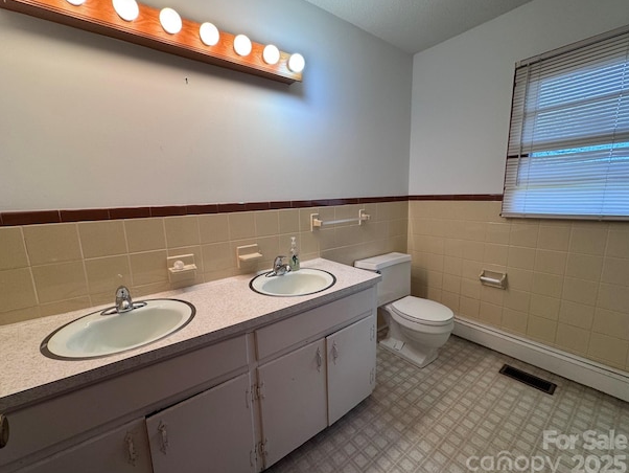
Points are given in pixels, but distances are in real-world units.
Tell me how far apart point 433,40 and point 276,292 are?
2195mm

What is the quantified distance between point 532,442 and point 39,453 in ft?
6.41

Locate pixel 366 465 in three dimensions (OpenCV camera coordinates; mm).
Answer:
(241, 1064, 1203)

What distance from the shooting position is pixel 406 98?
7.39 feet

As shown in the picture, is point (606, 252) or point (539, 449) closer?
point (539, 449)

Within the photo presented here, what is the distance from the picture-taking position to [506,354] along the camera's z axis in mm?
1955

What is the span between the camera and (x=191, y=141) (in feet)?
4.17

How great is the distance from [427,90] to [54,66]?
7.60 ft

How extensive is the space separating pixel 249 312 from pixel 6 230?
0.89m

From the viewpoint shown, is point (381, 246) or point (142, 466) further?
point (381, 246)

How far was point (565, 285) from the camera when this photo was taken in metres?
1.66

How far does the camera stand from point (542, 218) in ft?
5.59

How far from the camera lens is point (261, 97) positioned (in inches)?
57.3

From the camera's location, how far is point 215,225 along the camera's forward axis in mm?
1363

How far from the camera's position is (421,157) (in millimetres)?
2287

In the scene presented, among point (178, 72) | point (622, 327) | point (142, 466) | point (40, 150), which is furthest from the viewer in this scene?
point (622, 327)

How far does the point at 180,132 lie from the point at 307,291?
1.02 m

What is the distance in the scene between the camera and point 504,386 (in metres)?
1.65

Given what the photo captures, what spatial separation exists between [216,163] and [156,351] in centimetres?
91

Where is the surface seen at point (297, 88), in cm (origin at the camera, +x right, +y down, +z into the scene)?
(-10, -88, 159)

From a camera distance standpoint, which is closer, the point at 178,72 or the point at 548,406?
the point at 178,72

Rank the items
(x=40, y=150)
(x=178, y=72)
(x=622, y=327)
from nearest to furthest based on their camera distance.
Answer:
(x=40, y=150) < (x=178, y=72) < (x=622, y=327)

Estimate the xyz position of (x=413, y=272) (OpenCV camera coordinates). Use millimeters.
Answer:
(930, 341, 2460)
